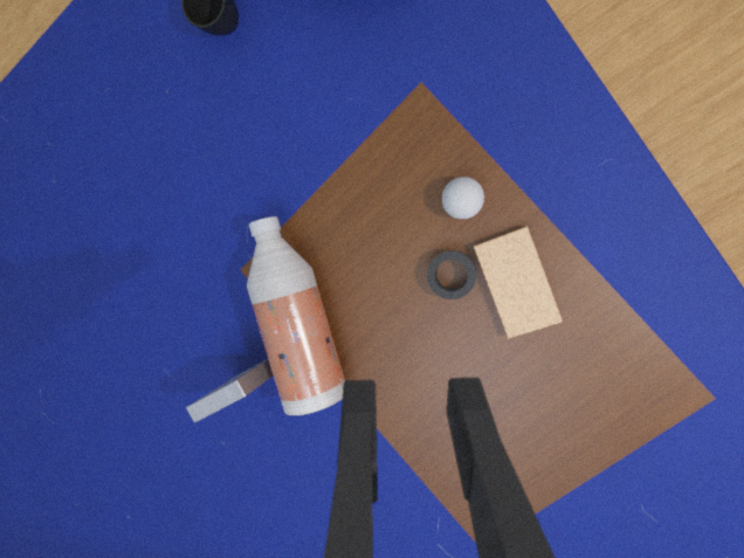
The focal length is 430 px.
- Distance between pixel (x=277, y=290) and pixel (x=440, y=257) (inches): 6
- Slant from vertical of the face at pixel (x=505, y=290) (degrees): 90
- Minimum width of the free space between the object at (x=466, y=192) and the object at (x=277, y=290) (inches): 6
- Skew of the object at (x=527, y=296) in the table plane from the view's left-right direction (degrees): 68
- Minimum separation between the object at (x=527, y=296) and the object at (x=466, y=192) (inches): 1
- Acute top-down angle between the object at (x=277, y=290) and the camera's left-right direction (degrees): 74
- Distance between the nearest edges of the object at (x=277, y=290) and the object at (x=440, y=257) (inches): 4
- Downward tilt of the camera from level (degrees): 75
